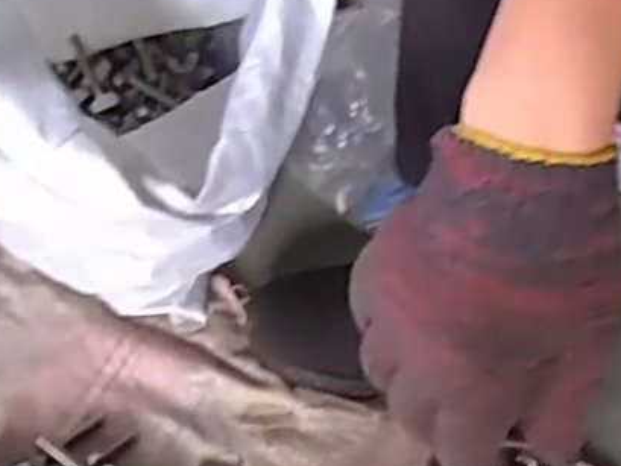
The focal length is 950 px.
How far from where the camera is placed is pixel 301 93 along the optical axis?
0.526m

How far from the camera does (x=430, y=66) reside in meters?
0.539

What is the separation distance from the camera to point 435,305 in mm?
337

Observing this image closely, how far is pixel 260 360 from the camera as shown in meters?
0.659

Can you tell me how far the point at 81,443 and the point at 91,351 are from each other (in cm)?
6.5

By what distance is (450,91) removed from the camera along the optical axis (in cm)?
55.7

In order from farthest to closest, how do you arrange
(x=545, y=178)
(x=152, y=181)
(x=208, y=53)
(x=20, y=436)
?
(x=208, y=53), (x=20, y=436), (x=152, y=181), (x=545, y=178)

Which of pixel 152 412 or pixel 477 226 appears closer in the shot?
pixel 477 226

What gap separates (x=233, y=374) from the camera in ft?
2.157

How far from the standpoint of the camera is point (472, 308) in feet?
1.085

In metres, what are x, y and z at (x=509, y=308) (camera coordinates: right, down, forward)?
(0.067, 0.025, 0.327)

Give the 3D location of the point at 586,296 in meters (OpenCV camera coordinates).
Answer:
(0.093, 0.021, 0.329)

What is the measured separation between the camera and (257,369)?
658 mm

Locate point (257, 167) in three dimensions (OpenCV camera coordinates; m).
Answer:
(-0.029, -0.035, 0.506)

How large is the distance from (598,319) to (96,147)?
10.85 inches

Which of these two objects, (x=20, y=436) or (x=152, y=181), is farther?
(x=20, y=436)

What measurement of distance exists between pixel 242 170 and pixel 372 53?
0.255m

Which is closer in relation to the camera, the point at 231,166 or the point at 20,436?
the point at 231,166

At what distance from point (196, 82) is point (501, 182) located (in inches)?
17.31

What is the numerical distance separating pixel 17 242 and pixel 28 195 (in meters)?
0.042

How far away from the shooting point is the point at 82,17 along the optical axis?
0.644 metres

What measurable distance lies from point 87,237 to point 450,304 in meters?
0.366

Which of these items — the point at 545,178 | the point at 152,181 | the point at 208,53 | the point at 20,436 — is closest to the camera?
the point at 545,178
